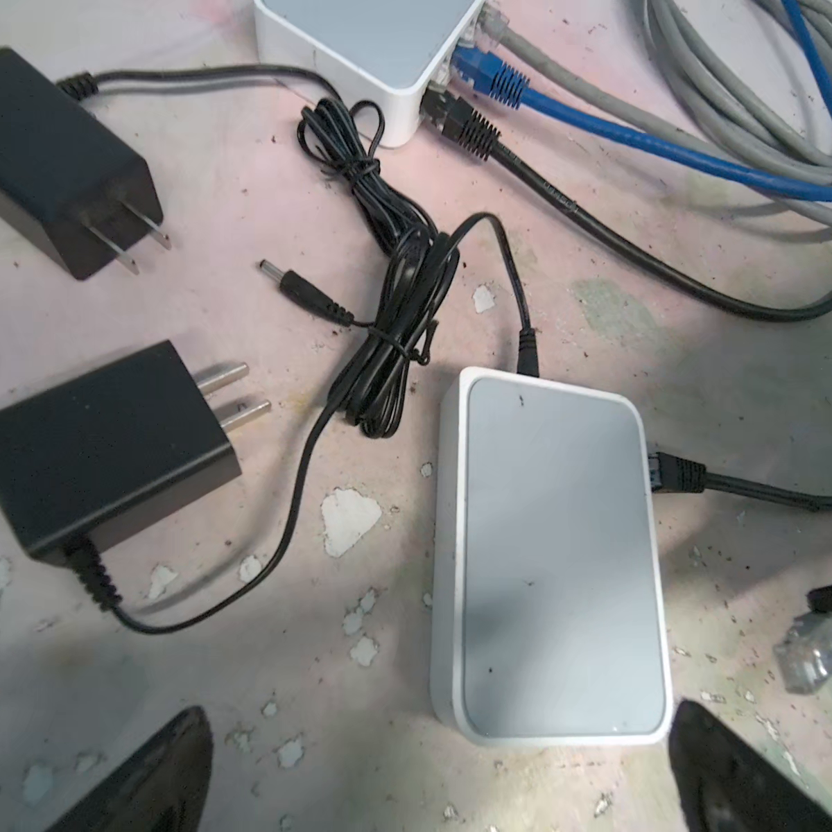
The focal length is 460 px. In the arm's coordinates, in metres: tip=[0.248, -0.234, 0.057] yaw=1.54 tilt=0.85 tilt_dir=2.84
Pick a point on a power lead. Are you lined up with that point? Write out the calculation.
Power lead: pixel (529, 351)
Where the gripper would land, going straight down: (382, 696)
Offset right in the image: about 0.048 m
Offset up in the image: about 0.107 m
Image right, in the arm's axes = (cos(yaw), sin(yaw)) = (cos(1.54), sin(1.54)) = (0.031, 1.000)
Image up, in the arm's axes = (-sin(yaw), cos(yaw)) = (-1.000, 0.031)
Move = offset right * image right + offset up * image up = 0.048 * (0.031, 1.000) + 0.107 * (-1.000, 0.031) = (-0.106, 0.051) m
Target = tip + move = (0.248, -0.234) + (-0.106, 0.051) = (0.142, -0.183) m
Length of the move = sqrt((-0.106)^2 + 0.051^2) = 0.118 m
Lined up (within 0.02 m)? 0.118 >= 0.02, so no
